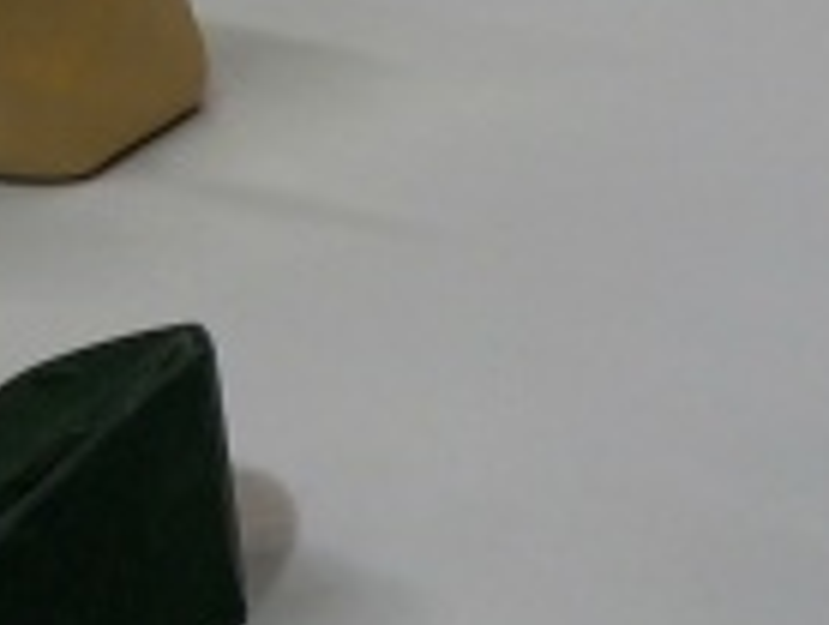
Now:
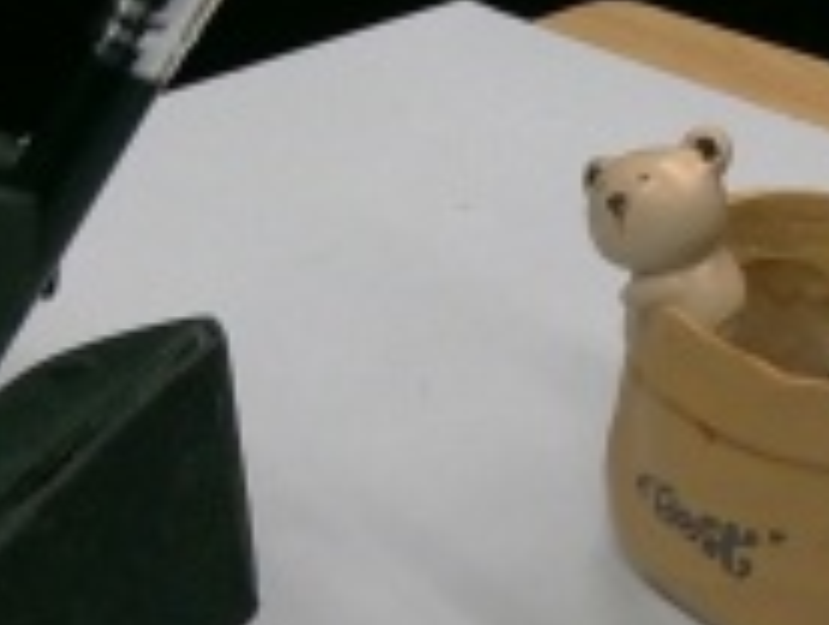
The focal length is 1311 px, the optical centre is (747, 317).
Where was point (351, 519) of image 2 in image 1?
out of view
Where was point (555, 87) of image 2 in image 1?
out of view
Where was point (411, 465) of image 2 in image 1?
out of view
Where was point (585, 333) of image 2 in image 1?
out of view
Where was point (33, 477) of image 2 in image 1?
on the gripper
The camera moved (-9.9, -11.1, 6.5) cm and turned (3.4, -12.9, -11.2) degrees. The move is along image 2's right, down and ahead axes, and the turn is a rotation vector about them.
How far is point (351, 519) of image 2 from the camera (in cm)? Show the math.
Same point in image 1: out of view, so can't triangulate
Depth by eye ~ 31.0 cm
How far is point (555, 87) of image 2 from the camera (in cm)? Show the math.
Same point in image 1: out of view, so can't triangulate
Depth by eye ~ 53.5 cm
